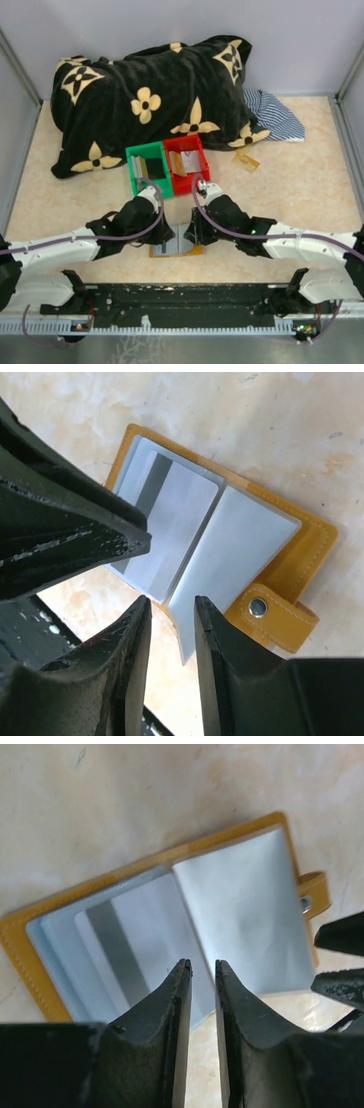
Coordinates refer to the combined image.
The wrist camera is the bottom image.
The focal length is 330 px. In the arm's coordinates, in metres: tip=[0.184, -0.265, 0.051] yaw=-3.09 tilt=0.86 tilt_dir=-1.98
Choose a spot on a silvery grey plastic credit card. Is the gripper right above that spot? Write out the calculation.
Silvery grey plastic credit card: at (134, 934)
Spot straight below the gripper: (176, 956)
Gap right in the picture ≈ -0.023 m
Gap up in the picture ≈ 0.014 m
Picture right, in the arm's axes = (cos(yaw), sin(yaw)) = (cos(-3.09), sin(-3.09)) = (-0.999, -0.052)
Picture up, in the arm's axes = (-sin(yaw), cos(yaw)) = (0.052, -0.999)
Move = gap right · picture right + gap up · picture up = -0.023 · (-0.999, -0.052) + 0.014 · (0.052, -0.999) = (0.024, -0.013) m
New position = tip + move = (0.184, -0.265) + (0.024, -0.013) = (0.208, -0.278) m
Distance to move = √(0.024² + (-0.013)²) = 0.027 m
Lined up (within 0.02 m)? 0.027 ≥ 0.02, so no
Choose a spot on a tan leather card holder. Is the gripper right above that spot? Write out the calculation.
Tan leather card holder: at (232, 842)
Spot straight below the gripper: (176, 956)
Gap right in the picture ≈ 0.029 m
Gap up in the picture ≈ 0.061 m
Picture right, in the arm's axes = (cos(yaw), sin(yaw)) = (cos(-3.09), sin(-3.09)) = (-0.999, -0.052)
Picture up, in the arm's axes = (-sin(yaw), cos(yaw)) = (0.052, -0.999)
Move = gap right · picture right + gap up · picture up = 0.029 · (-0.999, -0.052) + 0.061 · (0.052, -0.999) = (-0.026, -0.062) m
New position = tip + move = (0.184, -0.265) + (-0.026, -0.062) = (0.158, -0.327) m
Distance to move = √((-0.026)² + (-0.062)²) = 0.067 m
Lined up (within 0.02 m)? 0.067 ≥ 0.02, so no
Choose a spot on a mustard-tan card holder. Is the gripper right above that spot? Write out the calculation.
Mustard-tan card holder: at (232, 907)
Spot straight below the gripper: (176, 956)
Gap right in the picture ≈ 0.028 m
Gap up in the picture ≈ 0.027 m
Picture right, in the arm's axes = (cos(yaw), sin(yaw)) = (cos(-3.09), sin(-3.09)) = (-0.999, -0.052)
Picture up, in the arm's axes = (-sin(yaw), cos(yaw)) = (0.052, -0.999)
Move = gap right · picture right + gap up · picture up = 0.028 · (-0.999, -0.052) + 0.027 · (0.052, -0.999) = (-0.027, -0.028) m
New position = tip + move = (0.184, -0.265) + (-0.027, -0.028) = (0.157, -0.293) m
Distance to move = √((-0.027)² + (-0.028)²) = 0.039 m
Lined up (within 0.02 m)? 0.039 ≥ 0.02, so no
